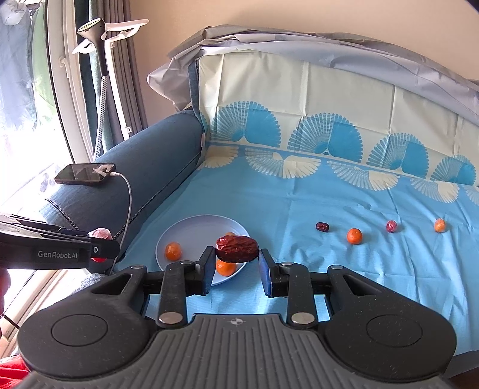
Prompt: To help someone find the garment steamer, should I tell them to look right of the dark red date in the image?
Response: no

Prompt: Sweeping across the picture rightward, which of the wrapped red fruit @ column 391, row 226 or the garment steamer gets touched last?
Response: the wrapped red fruit

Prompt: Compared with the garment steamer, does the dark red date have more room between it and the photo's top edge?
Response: yes

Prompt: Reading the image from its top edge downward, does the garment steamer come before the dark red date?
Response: yes

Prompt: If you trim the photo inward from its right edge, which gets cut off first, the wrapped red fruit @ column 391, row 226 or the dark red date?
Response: the wrapped red fruit

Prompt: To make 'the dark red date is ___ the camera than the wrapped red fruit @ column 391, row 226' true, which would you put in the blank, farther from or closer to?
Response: closer to

